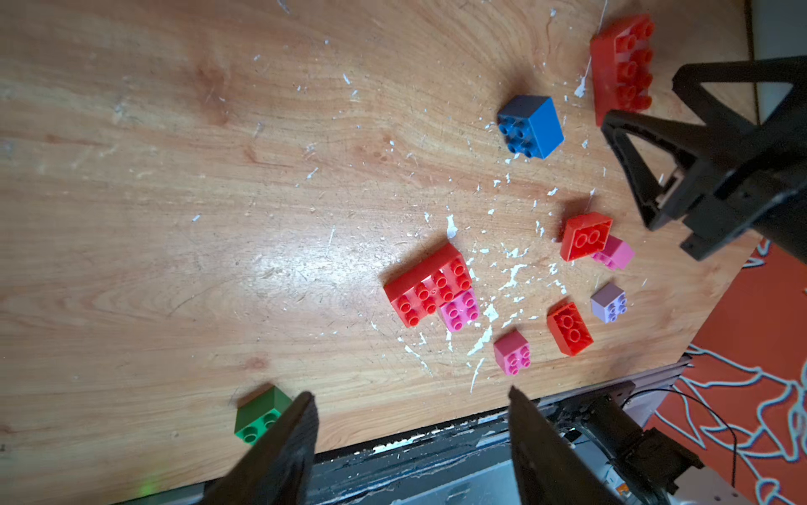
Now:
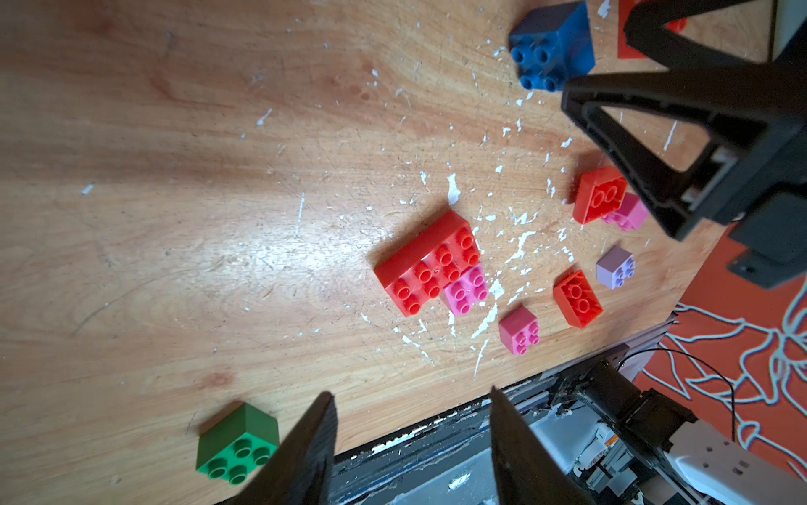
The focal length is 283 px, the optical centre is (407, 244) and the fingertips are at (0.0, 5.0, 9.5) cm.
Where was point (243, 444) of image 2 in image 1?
[270, 417]
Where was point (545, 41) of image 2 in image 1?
[521, 123]
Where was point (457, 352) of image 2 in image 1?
[454, 366]
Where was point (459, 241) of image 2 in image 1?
[453, 269]
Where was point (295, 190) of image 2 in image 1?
[328, 223]
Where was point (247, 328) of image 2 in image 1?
[283, 325]
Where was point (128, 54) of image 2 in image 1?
[234, 136]
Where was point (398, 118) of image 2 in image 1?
[407, 173]
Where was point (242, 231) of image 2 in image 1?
[288, 250]
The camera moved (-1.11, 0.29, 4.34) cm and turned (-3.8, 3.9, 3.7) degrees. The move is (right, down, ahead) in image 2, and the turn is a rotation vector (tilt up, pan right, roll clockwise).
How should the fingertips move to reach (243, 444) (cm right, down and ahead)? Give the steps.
Match in image 1: (270, 417)
Lens distortion: small
With the camera's turn undone = (270, 417) rotated by (3.8, -3.9, -3.7) degrees = (262, 406)
Disparity in y = 406 - 444 = -38 px
Pixels from centre = 406 - 244 = 162 px
Depth = (focal length · move down - pixels from centre · move ahead) / disparity = (283 · 0.29 - 162 · 4.34) / (-38) = (82.07 - 703.08) / (-38) = -621.01 / (-38) = 16.3 cm
Right of the camera ≈ -9.5 cm
Down from the camera ≈ 10.8 cm
Offset = (right, down, depth) - fingertips = (-9.5, 10.8, 16.3) - (0.0, 5.0, 9.5) = (-9.5, 5.8, 6.8) cm
Between the fingers? no
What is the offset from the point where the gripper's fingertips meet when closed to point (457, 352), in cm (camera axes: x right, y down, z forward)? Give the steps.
Match in image 1: (454, 366)
Lens distortion: small
With the camera's turn undone = (454, 366) rotated by (3.8, -3.9, -3.7) degrees = (440, 341)
Disparity in x = 440 - 457 = -17 px
Pixels from centre = 440 - 407 = 33 px
Depth = (focal length · move right - pixels from centre · move ahead) / disparity = (283 · (-1.11) - 33 · 4.34) / (-17) = (-314.13 - 143.22) / (-17) = -457.35 / (-17) = 26.9 cm
Right of the camera ≈ 4.7 cm
Down from the camera ≈ 9.6 cm
Offset = (right, down, depth) - fingertips = (4.7, 9.6, 26.9) - (0.0, 5.0, 9.5) = (4.7, 4.6, 17.4) cm
Between the fingers? no
